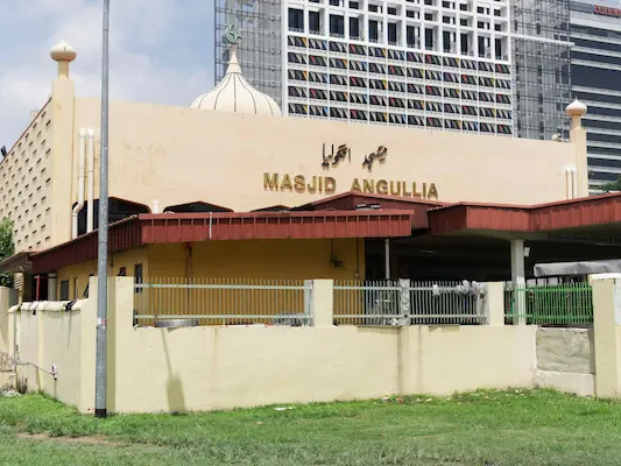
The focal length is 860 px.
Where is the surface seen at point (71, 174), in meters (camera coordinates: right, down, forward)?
(-6.85, -1.69, 24.56)

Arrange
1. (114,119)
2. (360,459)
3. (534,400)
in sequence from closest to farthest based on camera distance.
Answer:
(360,459), (534,400), (114,119)

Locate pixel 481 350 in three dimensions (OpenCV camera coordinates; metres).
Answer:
(3.54, 2.42, 17.84)

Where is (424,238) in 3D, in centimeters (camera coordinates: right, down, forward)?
(294, 13, 2216)

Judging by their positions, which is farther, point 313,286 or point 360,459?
point 313,286

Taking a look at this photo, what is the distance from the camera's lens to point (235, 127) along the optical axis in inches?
1047

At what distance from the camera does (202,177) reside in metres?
26.0

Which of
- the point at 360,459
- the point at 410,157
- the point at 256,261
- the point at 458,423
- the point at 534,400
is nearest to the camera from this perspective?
the point at 360,459

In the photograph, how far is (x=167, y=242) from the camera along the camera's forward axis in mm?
18357

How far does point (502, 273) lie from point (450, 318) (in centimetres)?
1388

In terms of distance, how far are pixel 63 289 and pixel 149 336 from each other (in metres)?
11.5

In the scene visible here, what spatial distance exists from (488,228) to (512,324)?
7.35 feet

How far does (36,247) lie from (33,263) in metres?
2.08

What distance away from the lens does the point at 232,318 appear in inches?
652

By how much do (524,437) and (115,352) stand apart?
711 cm

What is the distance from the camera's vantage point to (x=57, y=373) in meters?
17.5

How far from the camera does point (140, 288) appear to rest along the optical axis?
15995 mm

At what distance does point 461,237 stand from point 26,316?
436 inches

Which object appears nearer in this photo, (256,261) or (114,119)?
(256,261)

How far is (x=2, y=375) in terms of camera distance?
70.9 ft

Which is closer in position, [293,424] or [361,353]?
[293,424]

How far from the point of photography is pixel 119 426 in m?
13.7

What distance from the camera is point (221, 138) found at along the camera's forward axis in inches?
1037
